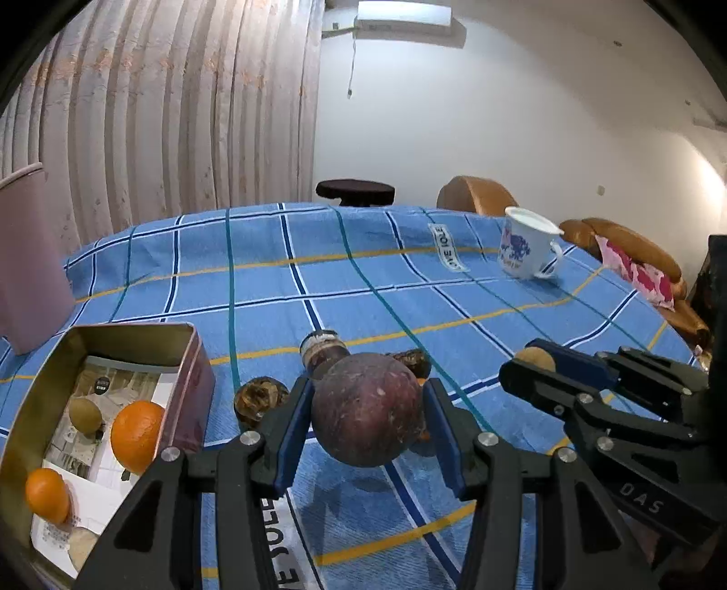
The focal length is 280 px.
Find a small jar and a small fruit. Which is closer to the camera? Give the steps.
Small jar: pixel (325, 352), depth: about 18.5 cm
Small fruit: pixel (536, 359), depth: about 12.5 cm
Compare the depths: 12.5 < 18.5
Answer: small fruit
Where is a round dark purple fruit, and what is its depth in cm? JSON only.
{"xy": [367, 409], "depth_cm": 9.6}
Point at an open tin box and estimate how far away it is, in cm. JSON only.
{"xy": [136, 336], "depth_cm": 16.1}
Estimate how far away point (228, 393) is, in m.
0.178
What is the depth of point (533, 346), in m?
0.132
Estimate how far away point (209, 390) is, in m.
0.170
